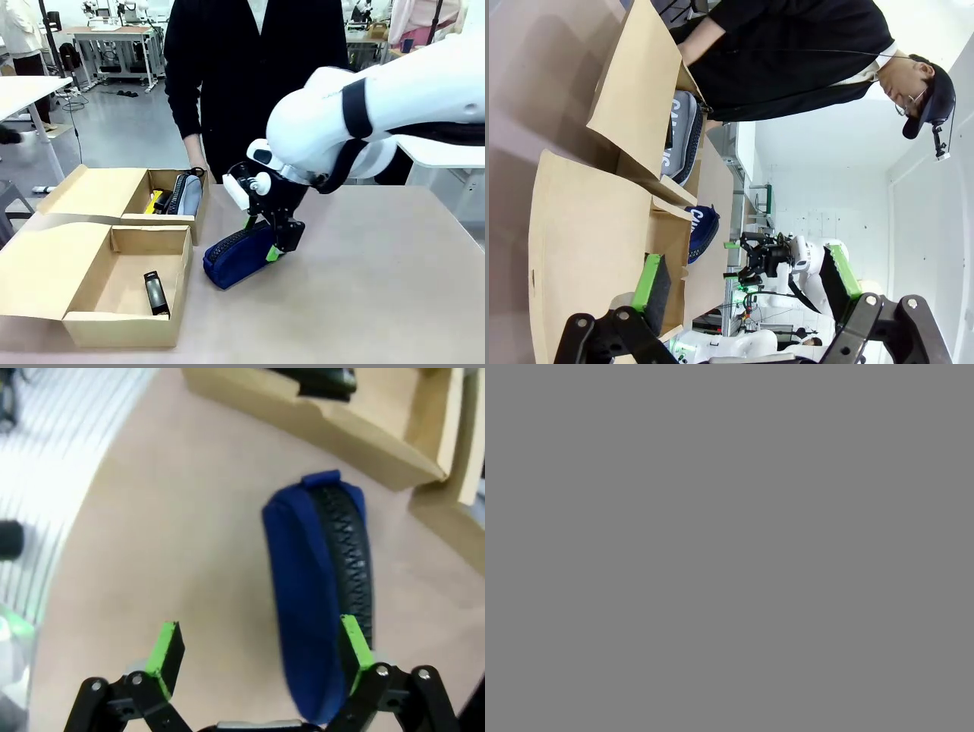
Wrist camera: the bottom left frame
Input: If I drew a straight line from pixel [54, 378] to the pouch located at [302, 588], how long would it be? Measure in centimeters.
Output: I get 58.3 centimeters.
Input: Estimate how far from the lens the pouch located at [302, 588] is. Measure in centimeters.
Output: Its depth is about 21.2 centimeters.
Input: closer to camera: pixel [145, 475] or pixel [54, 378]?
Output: Looks like pixel [145, 475].
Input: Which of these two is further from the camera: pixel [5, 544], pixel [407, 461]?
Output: It would be pixel [5, 544].
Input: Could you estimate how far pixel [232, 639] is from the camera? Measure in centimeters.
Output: About 26.4 centimeters.
